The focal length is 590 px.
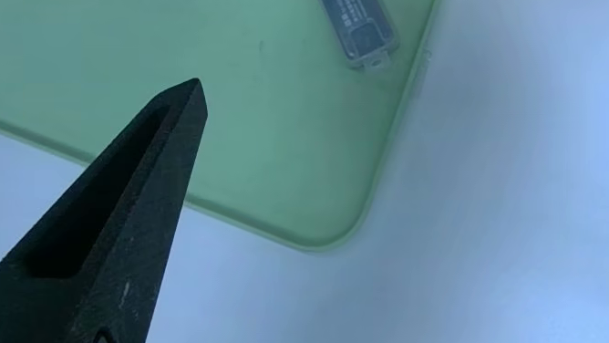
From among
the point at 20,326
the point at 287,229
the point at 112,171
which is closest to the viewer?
the point at 20,326

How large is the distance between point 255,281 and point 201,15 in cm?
18.3

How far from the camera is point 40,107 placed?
0.444 m

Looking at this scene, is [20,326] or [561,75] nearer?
[20,326]

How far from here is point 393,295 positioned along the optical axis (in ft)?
1.142

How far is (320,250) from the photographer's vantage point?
363 mm

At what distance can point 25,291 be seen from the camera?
7.5 centimetres

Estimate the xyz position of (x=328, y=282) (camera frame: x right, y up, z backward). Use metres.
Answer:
(0.016, -0.066, -0.362)

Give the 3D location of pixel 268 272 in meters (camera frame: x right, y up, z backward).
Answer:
(-0.021, -0.061, -0.375)

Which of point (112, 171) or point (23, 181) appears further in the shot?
point (23, 181)

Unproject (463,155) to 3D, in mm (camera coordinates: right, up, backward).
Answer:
(95, 9, -345)

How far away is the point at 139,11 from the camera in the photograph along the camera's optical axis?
42.9cm

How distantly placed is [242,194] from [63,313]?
1.031ft

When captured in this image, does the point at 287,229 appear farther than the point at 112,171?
Yes

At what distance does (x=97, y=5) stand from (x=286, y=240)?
0.742 ft

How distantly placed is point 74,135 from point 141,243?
36.8 centimetres

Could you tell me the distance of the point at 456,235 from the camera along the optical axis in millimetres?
341

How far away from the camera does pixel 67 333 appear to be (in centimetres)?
7.0

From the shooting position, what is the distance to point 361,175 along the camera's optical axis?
0.362 m

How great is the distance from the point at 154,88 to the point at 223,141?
6.6 cm

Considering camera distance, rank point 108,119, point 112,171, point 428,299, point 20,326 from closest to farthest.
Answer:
point 20,326 < point 112,171 < point 428,299 < point 108,119

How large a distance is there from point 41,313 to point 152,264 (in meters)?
0.025

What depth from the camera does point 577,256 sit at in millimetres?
318
